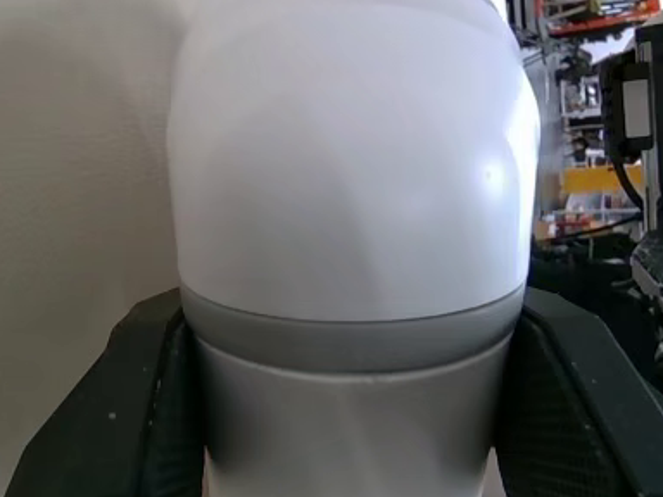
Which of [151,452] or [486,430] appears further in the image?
[486,430]

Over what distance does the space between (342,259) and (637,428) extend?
0.032 meters

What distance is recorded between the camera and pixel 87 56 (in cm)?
10.1

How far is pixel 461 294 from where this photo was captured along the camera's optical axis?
0.071 m

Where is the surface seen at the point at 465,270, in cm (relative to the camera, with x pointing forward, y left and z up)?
(7.1, -1.4, -0.2)

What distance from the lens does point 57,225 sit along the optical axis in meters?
0.093

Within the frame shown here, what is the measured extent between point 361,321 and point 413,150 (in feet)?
0.058

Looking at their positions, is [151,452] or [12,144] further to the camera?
[12,144]

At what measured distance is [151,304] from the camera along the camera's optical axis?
8.7cm

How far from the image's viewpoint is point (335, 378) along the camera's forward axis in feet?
0.233

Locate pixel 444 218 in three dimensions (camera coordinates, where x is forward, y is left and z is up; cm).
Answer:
(6.9, -1.1, 0.3)

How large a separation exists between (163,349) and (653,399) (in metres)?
0.051

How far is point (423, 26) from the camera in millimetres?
73

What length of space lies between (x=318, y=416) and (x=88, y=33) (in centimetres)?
6.8

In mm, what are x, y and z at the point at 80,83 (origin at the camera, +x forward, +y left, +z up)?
(99, 37, 25)

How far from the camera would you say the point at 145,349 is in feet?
0.244

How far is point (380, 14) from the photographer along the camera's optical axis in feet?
0.236

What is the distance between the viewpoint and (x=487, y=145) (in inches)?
2.79

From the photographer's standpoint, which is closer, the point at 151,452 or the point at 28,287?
the point at 151,452

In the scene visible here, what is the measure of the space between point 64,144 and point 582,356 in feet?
0.242

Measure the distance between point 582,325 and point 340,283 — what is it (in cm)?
3.0
